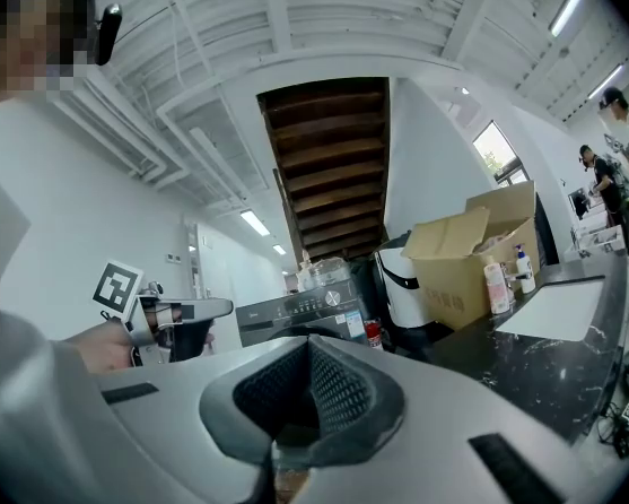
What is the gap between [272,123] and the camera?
137.1 centimetres

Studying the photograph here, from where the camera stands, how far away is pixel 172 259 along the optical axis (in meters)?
1.48

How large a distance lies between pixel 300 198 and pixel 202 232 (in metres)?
1.36

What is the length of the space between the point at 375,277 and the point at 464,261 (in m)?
1.31

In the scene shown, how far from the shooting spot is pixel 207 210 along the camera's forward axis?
231.4 cm

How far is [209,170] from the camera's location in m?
1.52

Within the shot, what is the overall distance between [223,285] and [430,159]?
2.89 metres

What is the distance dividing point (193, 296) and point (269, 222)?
2.19 metres

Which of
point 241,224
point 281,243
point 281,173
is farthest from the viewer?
point 281,243

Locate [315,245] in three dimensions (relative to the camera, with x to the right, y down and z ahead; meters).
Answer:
(0.018, -0.093, 2.567)

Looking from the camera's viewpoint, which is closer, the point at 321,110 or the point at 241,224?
the point at 321,110

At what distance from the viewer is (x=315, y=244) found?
8.436 feet

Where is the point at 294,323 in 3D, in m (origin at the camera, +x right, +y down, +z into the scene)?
(-0.088, 0.315, 0.712)

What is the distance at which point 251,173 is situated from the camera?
212.9cm

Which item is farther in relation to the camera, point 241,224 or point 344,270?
point 241,224

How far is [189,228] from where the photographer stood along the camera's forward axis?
184.8cm

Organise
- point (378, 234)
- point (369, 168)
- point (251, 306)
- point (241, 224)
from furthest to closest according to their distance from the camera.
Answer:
1. point (241, 224)
2. point (378, 234)
3. point (369, 168)
4. point (251, 306)

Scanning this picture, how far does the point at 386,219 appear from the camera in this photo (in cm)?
242.2

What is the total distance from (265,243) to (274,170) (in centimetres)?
262.5

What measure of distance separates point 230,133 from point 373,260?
2.06 m

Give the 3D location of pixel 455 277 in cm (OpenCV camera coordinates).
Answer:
(63.6, 11.3, 64.2)

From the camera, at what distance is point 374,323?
4.467 feet

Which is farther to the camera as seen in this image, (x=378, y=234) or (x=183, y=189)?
(x=378, y=234)
